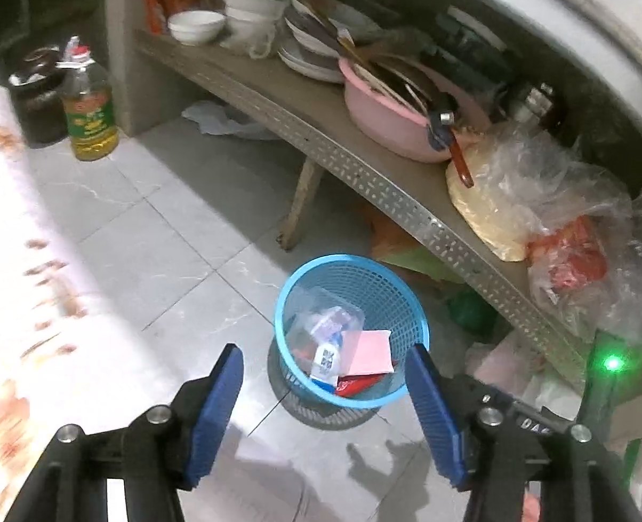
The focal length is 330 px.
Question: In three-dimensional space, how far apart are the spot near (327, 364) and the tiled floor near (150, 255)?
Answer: 47.8 cm

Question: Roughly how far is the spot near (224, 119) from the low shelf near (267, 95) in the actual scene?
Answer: 50.5 cm

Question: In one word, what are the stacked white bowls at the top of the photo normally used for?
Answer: Eating

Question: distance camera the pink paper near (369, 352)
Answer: 53.2 cm

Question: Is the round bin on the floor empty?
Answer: No, it holds some trash

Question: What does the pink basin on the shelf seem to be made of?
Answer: Plastic

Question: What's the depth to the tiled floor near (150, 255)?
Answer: 68.5 cm

